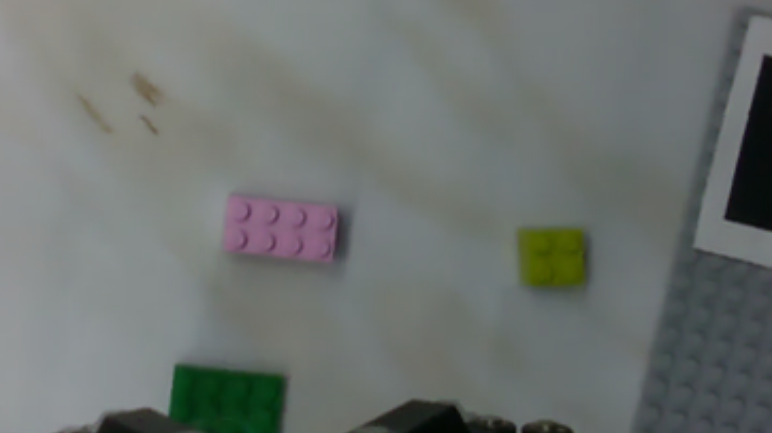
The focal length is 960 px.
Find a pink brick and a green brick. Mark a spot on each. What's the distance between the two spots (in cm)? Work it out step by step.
Pink brick: at (276, 229), depth ≈ 27.5 cm
Green brick: at (222, 402), depth ≈ 28.0 cm
Gap in the image plane ≈ 5.3 cm
Depth gap = 28.0 - 27.5 = 0.5 cm
Total distance = sqrt(gap in the image plane^2 + depth gap^2) = sqrt(5.3^2 + 0.5^2) = 5.3 cm
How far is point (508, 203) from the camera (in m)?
0.29
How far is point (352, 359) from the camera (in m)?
0.28
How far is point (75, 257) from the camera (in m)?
0.28
